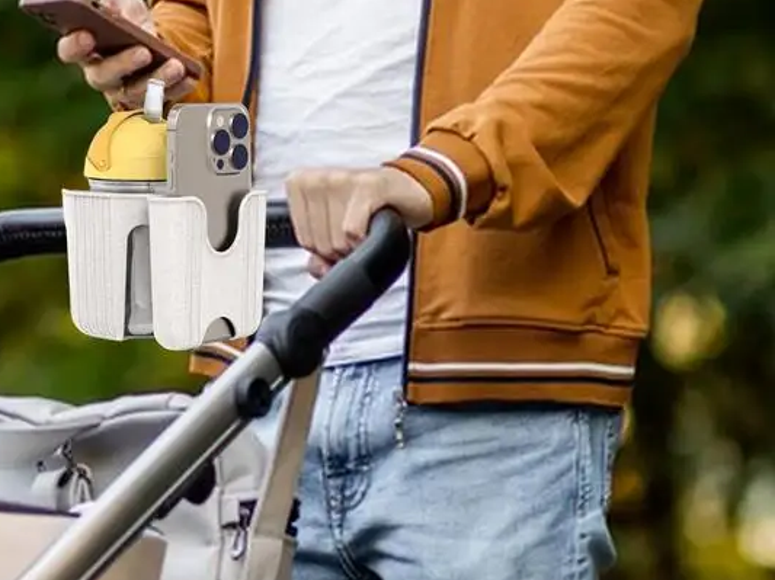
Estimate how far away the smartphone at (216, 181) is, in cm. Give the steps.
Edges: (217, 103), (217, 251)
Real span across the line of sight ~ 13.7 cm
Apparent span = 251 - 103 = 148 px
Focal length ~ 5950 px
Depth = focal length * real span / apparent span = 5950 * 13.7 / 148 = 550.8 cm
